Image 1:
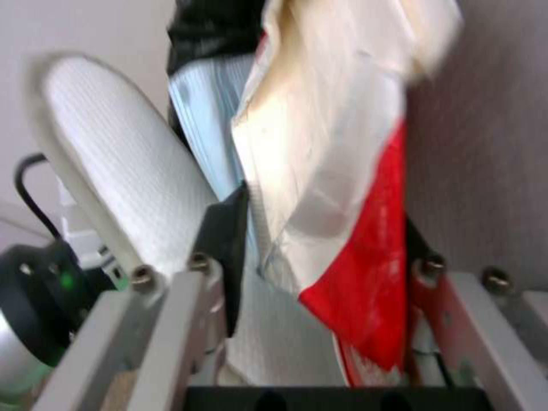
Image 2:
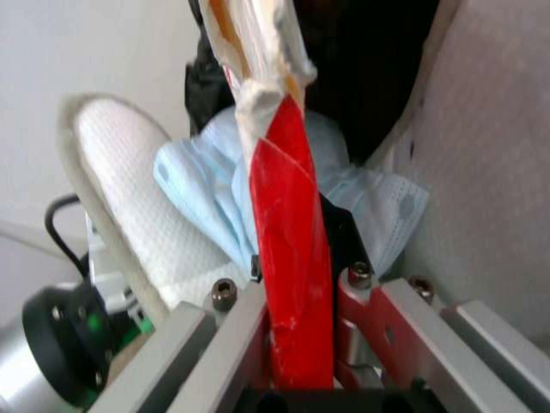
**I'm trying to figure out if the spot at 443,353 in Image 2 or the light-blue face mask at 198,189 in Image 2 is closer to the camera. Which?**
The spot at 443,353 in Image 2.

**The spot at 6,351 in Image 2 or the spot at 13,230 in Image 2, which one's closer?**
The spot at 6,351 in Image 2.

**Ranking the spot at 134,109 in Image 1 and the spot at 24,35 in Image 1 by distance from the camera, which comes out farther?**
The spot at 24,35 in Image 1.

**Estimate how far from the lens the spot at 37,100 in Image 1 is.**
13.9 centimetres.

